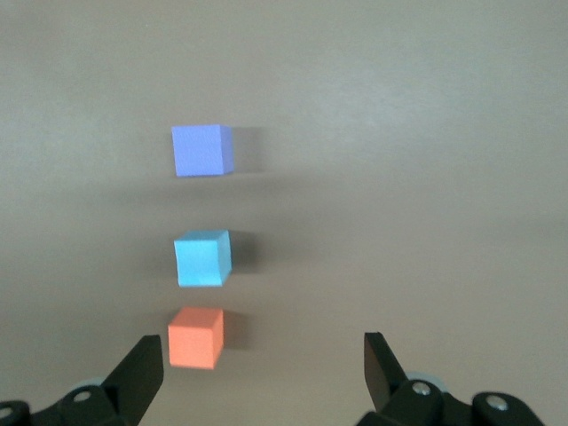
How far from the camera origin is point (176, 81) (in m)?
0.46

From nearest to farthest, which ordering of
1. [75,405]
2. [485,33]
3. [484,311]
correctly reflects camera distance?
[75,405], [485,33], [484,311]

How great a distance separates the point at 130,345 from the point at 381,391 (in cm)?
53.1

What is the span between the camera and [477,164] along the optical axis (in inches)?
17.84

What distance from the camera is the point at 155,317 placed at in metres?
0.53

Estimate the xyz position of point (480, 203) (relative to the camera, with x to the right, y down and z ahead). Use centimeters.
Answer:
(26.4, -1.5, 46.3)

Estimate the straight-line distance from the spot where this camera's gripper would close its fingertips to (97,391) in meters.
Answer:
0.07

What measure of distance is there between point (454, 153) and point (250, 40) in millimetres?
306

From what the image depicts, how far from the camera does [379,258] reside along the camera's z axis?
489 mm

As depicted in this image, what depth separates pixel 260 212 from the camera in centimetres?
48.7

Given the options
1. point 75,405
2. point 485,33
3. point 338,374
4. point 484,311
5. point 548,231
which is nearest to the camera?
point 75,405

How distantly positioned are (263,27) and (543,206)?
1.444 feet

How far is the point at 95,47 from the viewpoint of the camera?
1.493 feet

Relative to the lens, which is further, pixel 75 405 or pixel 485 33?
pixel 485 33

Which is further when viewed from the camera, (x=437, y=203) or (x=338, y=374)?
(x=338, y=374)

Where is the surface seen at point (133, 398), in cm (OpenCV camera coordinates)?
(-5.4, 6.5, 12.1)

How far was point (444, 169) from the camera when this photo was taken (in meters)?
0.46

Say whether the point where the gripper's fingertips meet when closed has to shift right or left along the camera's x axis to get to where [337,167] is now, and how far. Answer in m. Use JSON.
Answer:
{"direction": "right", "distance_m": 0.081}

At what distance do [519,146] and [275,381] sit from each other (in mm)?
488

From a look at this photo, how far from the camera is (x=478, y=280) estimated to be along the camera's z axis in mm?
485

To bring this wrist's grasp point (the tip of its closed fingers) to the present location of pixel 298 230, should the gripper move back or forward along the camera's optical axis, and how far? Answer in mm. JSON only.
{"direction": "forward", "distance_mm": 325}

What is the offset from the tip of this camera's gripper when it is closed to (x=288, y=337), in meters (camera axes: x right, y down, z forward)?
(0.015, 0.129, 0.361)

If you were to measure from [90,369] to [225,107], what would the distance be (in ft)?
1.57

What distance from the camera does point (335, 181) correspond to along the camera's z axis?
0.47 meters

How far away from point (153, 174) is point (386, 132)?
12.82 inches

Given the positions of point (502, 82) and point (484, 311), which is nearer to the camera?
point (502, 82)

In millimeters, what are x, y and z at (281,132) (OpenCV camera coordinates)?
(-6, -110, 462)
